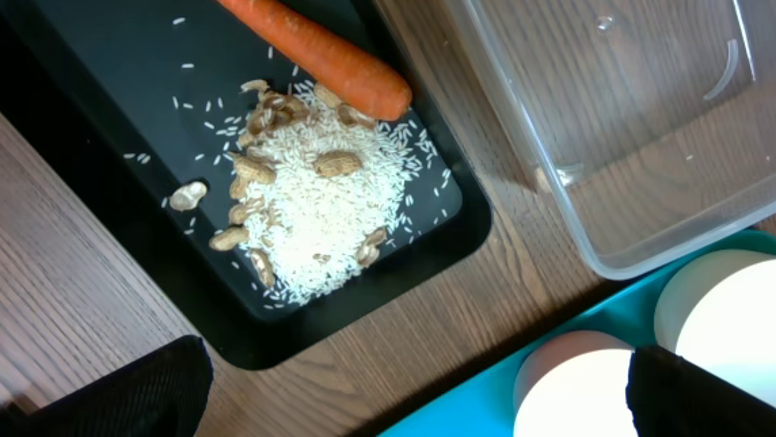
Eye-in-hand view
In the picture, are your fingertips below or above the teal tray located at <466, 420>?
Above.
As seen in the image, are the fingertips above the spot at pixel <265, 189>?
No.
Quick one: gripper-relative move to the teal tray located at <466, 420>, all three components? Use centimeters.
3.6 centimeters to the right, 23.1 centimeters down, 16.4 centimeters forward.
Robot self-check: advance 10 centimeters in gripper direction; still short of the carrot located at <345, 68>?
Yes.
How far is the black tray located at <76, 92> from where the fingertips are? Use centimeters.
27.0 centimeters.
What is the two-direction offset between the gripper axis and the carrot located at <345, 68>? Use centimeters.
4.0 centimeters to the left, 3.4 centimeters up.
